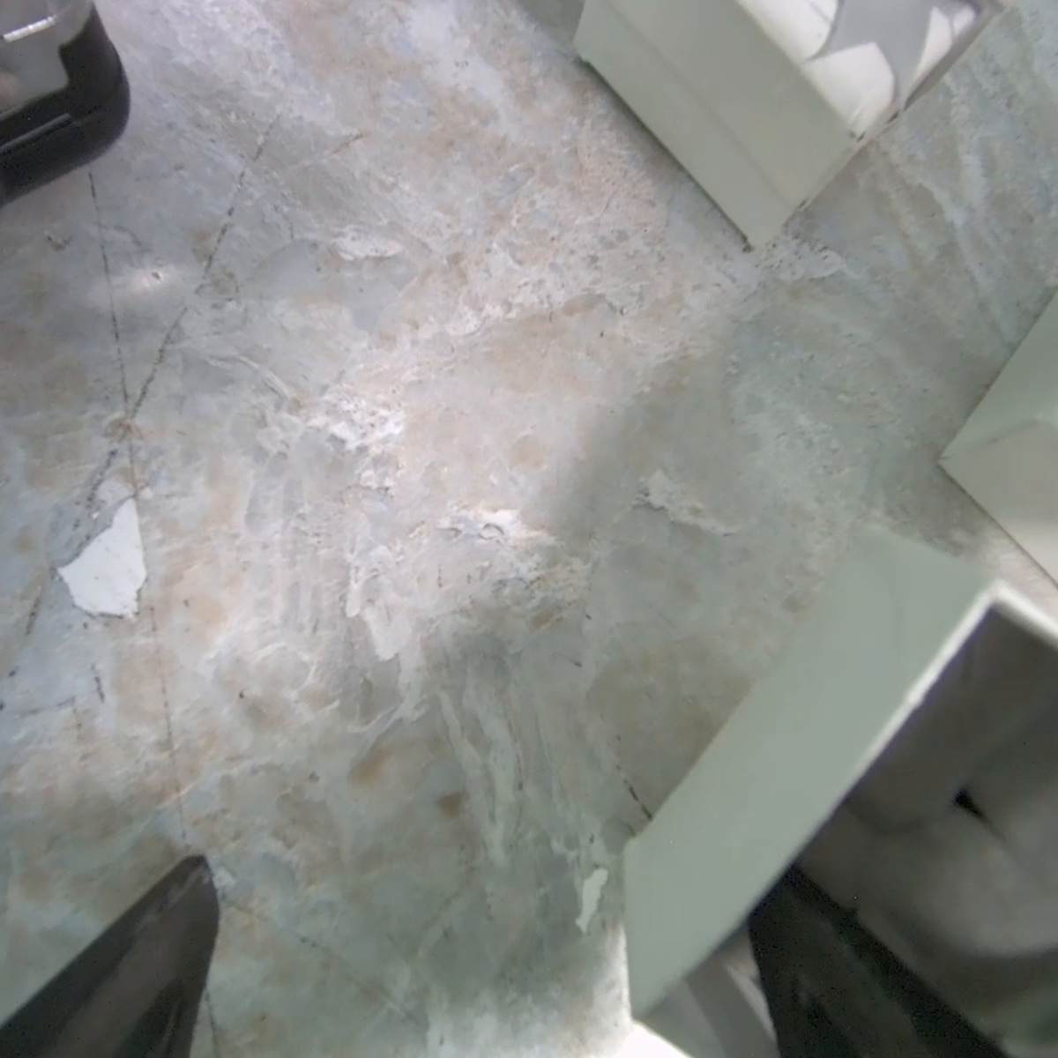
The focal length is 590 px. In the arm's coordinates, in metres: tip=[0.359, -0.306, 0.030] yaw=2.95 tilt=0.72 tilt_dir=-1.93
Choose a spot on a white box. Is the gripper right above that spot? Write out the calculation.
White box: pixel (761, 108)
Going straight down, the gripper lands at: (468, 842)
Error right in the picture ≈ 0.062 m
Error up in the picture ≈ 0.146 m
Picture right, in the arm's axes = (cos(yaw), sin(yaw)) = (cos(2.95), sin(2.95)) = (-0.982, 0.190)
Picture up, in the arm's axes = (-sin(yaw), cos(yaw)) = (-0.190, -0.982)
Move = error right × picture right + error up × picture up = 0.062 × (-0.982, 0.190) + 0.146 × (-0.190, -0.982) = (-0.089, -0.132) m
Target = tip + move = (0.359, -0.306) + (-0.089, -0.132) = (0.270, -0.438) m
Distance to move = √((-0.089)² + (-0.132)²) = 0.159 m
Lined up (within 0.02 m)? 0.159 ≥ 0.02, so no
